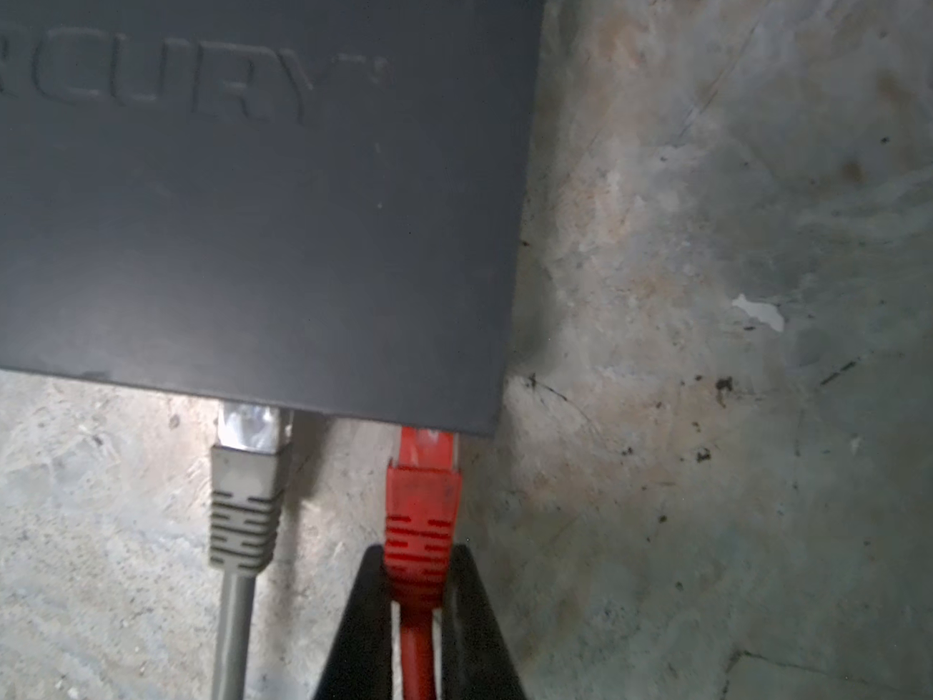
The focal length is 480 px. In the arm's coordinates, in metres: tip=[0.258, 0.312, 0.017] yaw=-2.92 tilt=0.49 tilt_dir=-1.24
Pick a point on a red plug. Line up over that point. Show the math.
Red plug: pixel (412, 553)
Where the gripper would land: (413, 542)
Error right in the picture: about 0.001 m
Error up in the picture: about 0.008 m, after correcting for the viewing angle (in raw pixels, the point is below the landing spot)
Picture right, in the arm's axes = (cos(yaw), sin(yaw)) = (cos(-2.92), sin(-2.92)) = (-0.976, -0.220)
Picture up, in the arm's axes = (-sin(yaw), cos(yaw)) = (0.220, -0.976)
Move = error right * picture right + error up * picture up = 0.001 * (-0.976, -0.220) + 0.008 * (0.220, -0.976) = (0.001, -0.008) m
New position = tip + move = (0.258, 0.312) + (0.001, -0.008) = (0.259, 0.304) m
Length of the move = sqrt(0.001^2 + (-0.008)^2) = 0.008 m
Lined up already (within 0.02 m)? 0.008 < 0.02, so yes
